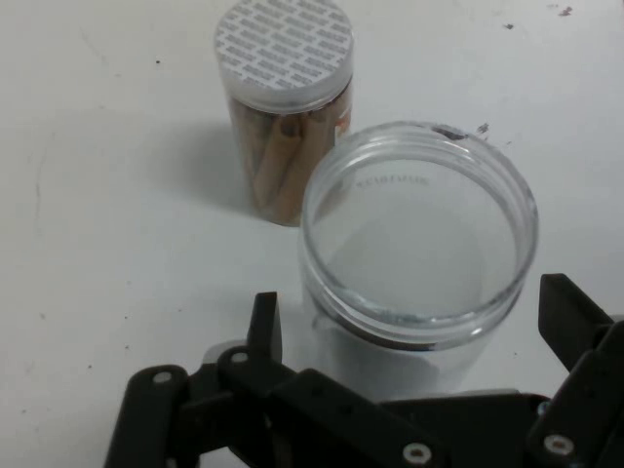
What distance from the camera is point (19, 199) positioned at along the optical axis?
0.37 m

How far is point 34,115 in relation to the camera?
40.7 cm

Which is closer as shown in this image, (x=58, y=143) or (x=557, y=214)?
(x=557, y=214)

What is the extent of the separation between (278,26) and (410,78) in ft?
0.55

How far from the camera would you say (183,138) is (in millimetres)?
394

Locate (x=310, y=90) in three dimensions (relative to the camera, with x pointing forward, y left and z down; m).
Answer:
(0.259, 0.001, -0.063)

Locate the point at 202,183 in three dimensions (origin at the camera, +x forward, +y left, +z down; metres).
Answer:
(0.377, 0.071, -0.032)

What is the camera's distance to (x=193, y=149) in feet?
1.28

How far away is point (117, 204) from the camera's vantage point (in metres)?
0.37

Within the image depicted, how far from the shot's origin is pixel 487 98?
1.329 ft

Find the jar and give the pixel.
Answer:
(419, 223)

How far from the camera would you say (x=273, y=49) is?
26.7 centimetres

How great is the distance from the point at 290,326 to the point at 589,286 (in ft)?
0.56

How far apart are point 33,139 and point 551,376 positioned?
35.0 cm

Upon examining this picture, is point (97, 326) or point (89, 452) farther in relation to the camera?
point (97, 326)

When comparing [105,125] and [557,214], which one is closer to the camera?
[557,214]

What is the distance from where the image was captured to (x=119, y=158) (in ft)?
1.27

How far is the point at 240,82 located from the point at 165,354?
15.4 centimetres
